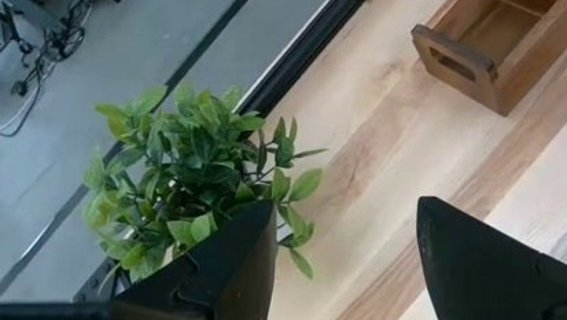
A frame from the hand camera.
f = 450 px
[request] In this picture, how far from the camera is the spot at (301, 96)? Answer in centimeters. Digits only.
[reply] 43.7
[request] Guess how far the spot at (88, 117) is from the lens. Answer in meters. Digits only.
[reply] 2.344
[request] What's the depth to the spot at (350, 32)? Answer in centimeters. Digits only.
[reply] 43.5
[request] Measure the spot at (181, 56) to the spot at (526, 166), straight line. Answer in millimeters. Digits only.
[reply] 1982
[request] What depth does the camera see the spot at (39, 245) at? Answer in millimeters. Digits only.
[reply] 2133
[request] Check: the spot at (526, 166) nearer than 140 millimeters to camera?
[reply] No
